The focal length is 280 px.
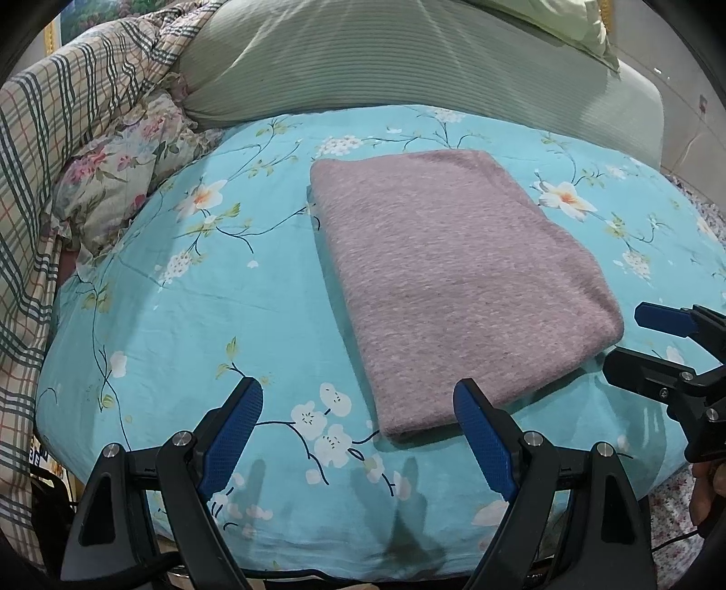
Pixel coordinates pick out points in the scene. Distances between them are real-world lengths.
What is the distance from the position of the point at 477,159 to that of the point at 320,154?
241 millimetres

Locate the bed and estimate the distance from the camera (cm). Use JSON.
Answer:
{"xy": [173, 318], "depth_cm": 23.7}

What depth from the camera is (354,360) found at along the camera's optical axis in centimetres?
20.0

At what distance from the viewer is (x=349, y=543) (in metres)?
0.13

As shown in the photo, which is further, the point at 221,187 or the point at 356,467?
the point at 221,187

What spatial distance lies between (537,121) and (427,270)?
1.938ft

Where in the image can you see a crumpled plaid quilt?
(49, 136)

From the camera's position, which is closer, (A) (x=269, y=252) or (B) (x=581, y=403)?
(B) (x=581, y=403)

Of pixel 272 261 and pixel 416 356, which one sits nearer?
pixel 416 356

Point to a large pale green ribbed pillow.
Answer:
[408,63]

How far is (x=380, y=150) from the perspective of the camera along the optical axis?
15.60 inches

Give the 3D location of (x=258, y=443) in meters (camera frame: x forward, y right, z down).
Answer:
(0.166, -0.067, 0.094)

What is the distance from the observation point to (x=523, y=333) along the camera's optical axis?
17.0 cm

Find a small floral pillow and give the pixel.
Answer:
[131, 168]

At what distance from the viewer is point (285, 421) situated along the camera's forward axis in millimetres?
176

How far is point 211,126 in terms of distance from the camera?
0.50 m

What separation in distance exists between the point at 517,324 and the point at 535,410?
2.58 inches

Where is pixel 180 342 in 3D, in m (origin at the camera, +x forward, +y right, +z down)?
(0.220, -0.162, 0.034)

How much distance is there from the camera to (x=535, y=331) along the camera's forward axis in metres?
0.17

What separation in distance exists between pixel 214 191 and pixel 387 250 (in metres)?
0.33

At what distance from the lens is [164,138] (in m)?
0.39
